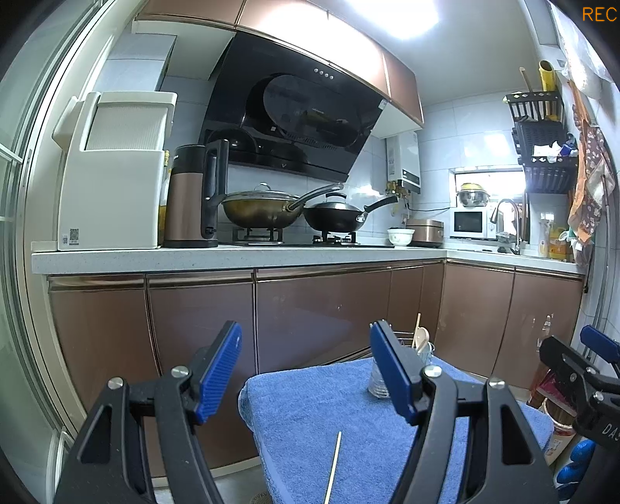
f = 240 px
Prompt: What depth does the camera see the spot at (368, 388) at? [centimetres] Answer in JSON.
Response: {"answer_cm": 50.8}

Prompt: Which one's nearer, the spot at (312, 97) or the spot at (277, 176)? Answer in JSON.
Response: {"answer": "spot at (312, 97)"}

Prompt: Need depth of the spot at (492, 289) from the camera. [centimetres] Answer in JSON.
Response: {"answer_cm": 98.6}

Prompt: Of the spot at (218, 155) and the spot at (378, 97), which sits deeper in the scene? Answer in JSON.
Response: {"answer": "spot at (378, 97)"}

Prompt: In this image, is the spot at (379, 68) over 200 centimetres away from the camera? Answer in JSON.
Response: {"answer": false}

